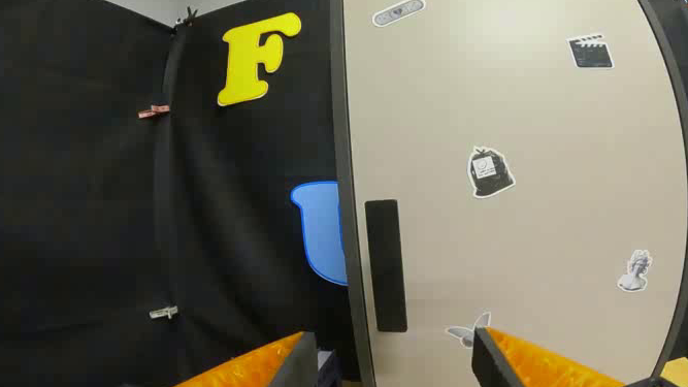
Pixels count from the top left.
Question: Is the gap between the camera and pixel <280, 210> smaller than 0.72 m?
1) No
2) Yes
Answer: 1

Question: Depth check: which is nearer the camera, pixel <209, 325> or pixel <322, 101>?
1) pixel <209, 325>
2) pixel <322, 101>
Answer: 2

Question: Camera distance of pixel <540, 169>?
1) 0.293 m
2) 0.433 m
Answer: 1

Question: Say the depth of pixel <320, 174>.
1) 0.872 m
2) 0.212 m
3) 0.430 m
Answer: 1

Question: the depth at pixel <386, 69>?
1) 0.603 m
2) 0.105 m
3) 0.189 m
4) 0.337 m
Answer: 4

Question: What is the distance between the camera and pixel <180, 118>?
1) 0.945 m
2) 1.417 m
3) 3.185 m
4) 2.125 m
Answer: 1

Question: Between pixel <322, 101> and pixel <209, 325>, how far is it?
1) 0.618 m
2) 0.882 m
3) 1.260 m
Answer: 2

